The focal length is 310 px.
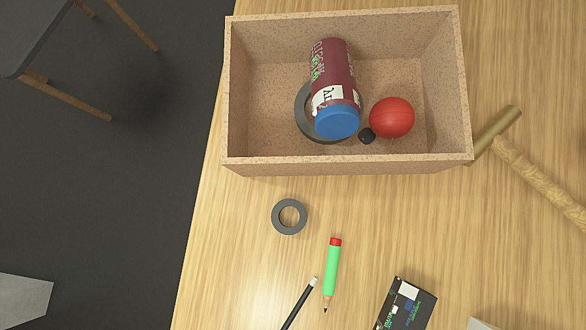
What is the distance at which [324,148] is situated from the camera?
0.488 m

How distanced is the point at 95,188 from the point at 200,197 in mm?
1091

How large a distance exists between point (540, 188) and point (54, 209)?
1646 mm

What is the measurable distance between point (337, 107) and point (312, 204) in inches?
6.80

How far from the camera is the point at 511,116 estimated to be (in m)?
0.453

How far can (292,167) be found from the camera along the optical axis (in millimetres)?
401

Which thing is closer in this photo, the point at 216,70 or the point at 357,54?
the point at 357,54

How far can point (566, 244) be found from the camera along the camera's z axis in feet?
1.456

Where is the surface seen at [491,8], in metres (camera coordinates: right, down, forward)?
(0.332, -0.262, 0.512)

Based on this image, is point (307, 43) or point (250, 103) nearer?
point (307, 43)

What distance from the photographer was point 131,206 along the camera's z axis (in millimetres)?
1298

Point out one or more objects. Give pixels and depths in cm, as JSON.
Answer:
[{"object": "hammer", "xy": [524, 165], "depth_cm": 44.2}, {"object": "key", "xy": [366, 135], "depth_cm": 48.4}, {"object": "marker", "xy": [331, 271], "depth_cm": 44.3}, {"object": "jar", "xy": [333, 89], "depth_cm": 38.0}]

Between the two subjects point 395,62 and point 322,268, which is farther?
point 395,62

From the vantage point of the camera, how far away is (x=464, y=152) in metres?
0.361

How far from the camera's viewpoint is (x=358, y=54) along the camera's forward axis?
49.1 centimetres

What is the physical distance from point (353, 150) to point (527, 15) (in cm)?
36.8

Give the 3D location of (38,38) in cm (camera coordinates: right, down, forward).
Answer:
(-77.9, -38.5, 93.6)

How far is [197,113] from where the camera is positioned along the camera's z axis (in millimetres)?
1348
